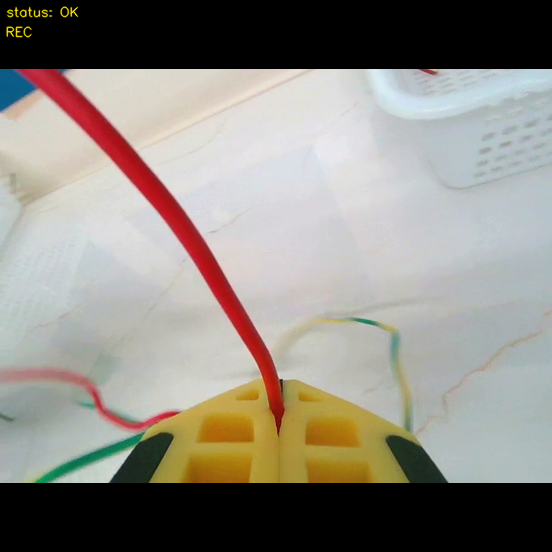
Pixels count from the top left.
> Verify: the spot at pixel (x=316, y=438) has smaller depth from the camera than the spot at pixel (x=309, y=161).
Yes.
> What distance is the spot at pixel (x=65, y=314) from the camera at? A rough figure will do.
15in or so.
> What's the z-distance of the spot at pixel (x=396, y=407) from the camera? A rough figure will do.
The spot at pixel (x=396, y=407) sits about 8in away.
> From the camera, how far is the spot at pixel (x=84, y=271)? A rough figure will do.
About 17in from the camera.
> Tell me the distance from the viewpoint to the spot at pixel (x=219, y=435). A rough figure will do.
The camera is 3in from the spot at pixel (x=219, y=435).
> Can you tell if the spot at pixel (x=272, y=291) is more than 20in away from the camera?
No.
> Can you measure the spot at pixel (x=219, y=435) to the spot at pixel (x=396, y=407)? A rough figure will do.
Looks like 6in.
